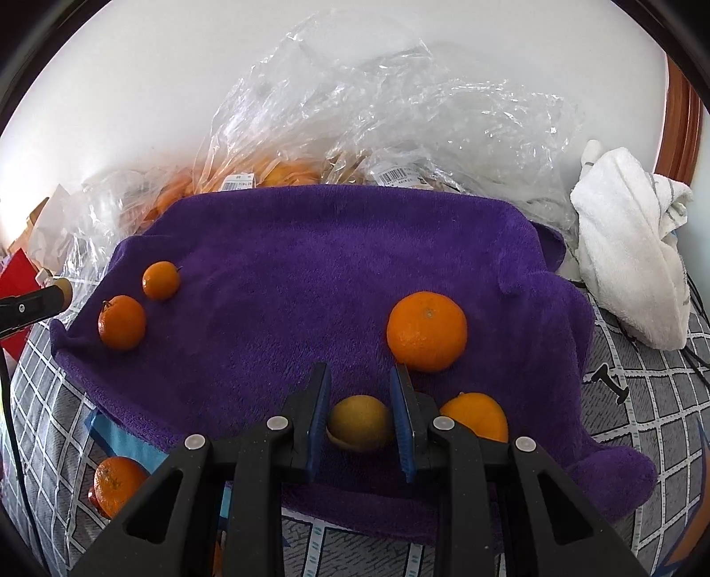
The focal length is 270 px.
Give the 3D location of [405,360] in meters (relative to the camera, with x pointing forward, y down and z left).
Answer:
(0.125, 0.028, -0.021)

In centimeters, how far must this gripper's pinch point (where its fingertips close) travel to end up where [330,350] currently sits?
2.5

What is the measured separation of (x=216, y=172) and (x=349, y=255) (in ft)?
0.733

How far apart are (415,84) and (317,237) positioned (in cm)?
20.2

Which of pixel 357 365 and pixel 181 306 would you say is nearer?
pixel 357 365

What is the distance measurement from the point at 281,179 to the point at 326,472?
25.8 centimetres

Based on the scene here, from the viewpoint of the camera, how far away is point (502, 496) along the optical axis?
0.187 feet

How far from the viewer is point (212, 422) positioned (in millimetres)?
118

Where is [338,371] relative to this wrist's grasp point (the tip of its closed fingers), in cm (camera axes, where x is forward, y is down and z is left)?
(0.7, -0.1, 1.2)

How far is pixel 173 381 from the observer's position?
13.4 centimetres

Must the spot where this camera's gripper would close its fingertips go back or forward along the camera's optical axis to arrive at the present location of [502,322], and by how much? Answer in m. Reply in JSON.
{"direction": "forward", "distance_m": 0.019}

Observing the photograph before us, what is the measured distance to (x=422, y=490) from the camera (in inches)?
3.70

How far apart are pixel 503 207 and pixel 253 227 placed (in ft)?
0.690

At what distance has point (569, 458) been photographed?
0.068 metres

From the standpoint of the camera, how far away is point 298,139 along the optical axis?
0.871 ft

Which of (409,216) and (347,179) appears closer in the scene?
(409,216)

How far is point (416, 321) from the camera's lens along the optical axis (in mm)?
122

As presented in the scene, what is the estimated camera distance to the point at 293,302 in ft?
0.558

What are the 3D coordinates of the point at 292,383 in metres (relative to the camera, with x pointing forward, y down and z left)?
(0.133, 0.042, 0.035)

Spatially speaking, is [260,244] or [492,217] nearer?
[492,217]

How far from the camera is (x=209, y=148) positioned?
0.272 meters

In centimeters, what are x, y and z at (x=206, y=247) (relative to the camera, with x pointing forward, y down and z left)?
(22.0, -5.1, 14.2)

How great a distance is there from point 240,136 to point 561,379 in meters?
0.374

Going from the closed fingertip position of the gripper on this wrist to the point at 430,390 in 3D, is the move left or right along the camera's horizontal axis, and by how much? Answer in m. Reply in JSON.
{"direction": "right", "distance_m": 0.033}

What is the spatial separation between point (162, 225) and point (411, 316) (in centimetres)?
25.2

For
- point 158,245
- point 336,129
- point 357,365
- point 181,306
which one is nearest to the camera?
point 357,365

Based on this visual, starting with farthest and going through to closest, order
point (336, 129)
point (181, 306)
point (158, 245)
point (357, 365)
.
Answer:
point (336, 129)
point (158, 245)
point (181, 306)
point (357, 365)
